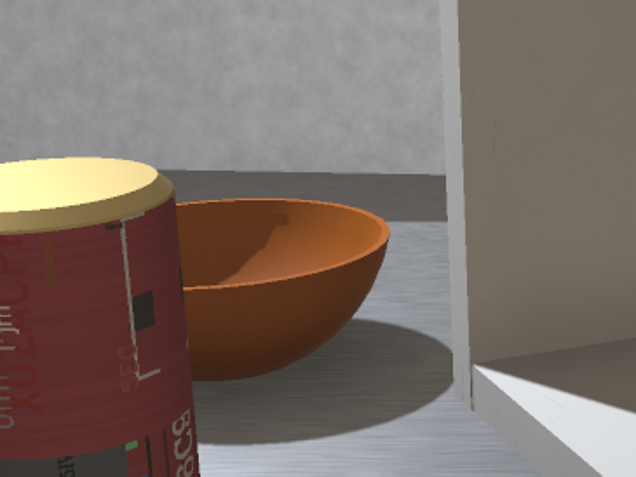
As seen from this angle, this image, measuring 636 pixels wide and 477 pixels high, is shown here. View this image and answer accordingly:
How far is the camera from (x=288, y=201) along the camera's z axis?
663 mm

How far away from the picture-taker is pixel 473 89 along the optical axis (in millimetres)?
515

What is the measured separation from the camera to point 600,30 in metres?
0.522

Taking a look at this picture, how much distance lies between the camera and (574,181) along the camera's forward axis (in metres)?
0.533

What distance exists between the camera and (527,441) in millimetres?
494
